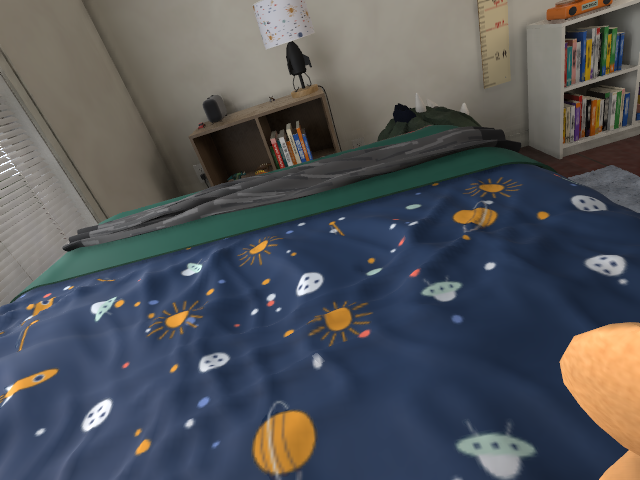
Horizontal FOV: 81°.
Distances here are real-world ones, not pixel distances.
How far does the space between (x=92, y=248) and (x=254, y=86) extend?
5.080 ft

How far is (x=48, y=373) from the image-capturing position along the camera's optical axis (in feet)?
1.77

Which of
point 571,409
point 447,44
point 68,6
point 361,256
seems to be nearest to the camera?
point 571,409

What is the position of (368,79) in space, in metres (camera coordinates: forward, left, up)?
(2.242, -0.289, 0.957)

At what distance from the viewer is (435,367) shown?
1.217ft

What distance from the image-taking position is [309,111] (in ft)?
7.50

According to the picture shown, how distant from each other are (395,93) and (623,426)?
2371 millimetres

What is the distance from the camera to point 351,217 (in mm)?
746

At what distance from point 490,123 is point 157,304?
7.878 ft

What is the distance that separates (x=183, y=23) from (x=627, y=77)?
245.3 centimetres

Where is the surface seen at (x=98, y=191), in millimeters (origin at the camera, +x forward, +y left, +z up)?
(1649, 971, 213)

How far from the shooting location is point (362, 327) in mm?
463

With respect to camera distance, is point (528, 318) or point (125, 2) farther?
point (125, 2)

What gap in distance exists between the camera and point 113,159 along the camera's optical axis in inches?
72.29

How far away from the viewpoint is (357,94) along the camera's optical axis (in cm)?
227.8

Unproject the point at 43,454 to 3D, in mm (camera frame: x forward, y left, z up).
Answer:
(432, 318, -247)

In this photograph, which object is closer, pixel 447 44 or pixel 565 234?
pixel 565 234

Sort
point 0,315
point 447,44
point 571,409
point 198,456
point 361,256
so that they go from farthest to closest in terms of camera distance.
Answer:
point 447,44
point 0,315
point 361,256
point 198,456
point 571,409

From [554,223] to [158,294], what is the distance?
0.65 meters

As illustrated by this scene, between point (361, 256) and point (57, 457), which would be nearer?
point (57, 457)

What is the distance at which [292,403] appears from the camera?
0.39 meters

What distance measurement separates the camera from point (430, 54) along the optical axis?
2.20 m
